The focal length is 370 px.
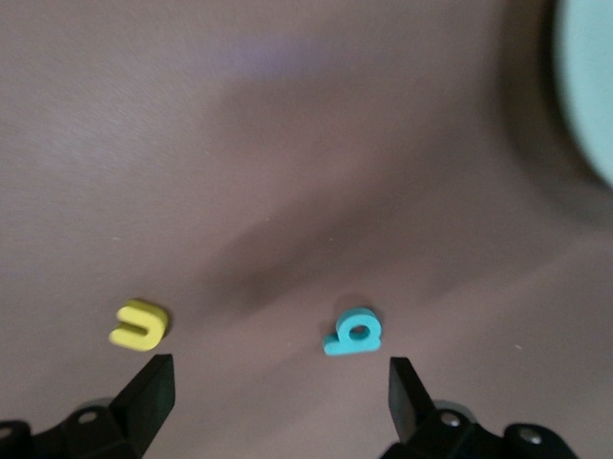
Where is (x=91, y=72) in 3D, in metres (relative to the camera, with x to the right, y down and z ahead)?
(-0.091, -0.067, 0.156)

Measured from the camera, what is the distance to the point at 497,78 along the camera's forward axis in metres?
0.17

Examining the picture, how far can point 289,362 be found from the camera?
0.696 ft

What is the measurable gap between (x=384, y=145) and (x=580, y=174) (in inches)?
4.14

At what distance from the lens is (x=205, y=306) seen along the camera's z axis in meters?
0.20

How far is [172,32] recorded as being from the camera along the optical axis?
0.15 meters

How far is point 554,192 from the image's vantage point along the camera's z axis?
190 mm

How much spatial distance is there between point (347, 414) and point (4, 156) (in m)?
0.23

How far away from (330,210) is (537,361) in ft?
0.55

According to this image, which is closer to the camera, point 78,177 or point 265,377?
point 78,177

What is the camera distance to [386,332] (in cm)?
21.1

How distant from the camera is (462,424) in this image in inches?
3.98

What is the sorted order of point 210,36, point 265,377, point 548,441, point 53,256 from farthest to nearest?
point 265,377
point 53,256
point 210,36
point 548,441

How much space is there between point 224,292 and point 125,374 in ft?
0.25

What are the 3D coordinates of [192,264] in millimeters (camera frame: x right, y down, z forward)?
(-58, 18, 188)

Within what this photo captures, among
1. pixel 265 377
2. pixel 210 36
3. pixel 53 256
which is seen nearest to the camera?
pixel 210 36

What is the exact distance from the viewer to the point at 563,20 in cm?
14.0

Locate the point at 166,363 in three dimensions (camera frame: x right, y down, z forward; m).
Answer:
(-0.053, 0.051, 0.141)

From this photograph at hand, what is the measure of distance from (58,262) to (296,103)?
0.458 feet

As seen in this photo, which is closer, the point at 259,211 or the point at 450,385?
the point at 259,211

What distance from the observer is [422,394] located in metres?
0.12

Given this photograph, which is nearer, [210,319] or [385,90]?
[385,90]

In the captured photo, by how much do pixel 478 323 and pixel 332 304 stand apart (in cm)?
8.8
